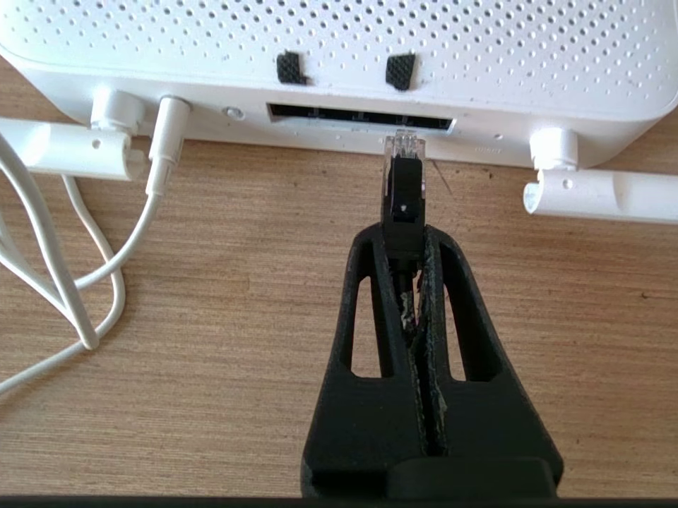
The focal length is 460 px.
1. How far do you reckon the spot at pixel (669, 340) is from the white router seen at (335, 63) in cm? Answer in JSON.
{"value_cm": 14.9}
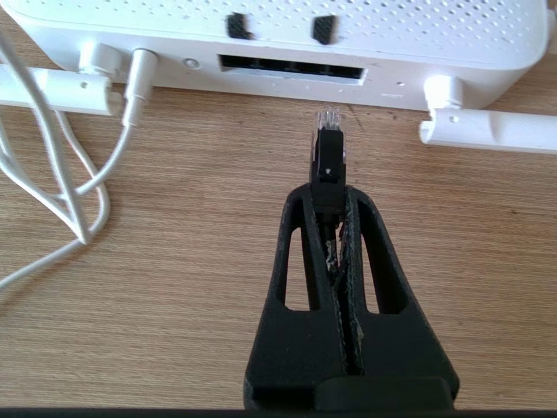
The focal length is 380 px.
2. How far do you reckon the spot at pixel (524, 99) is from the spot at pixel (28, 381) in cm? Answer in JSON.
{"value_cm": 25.7}
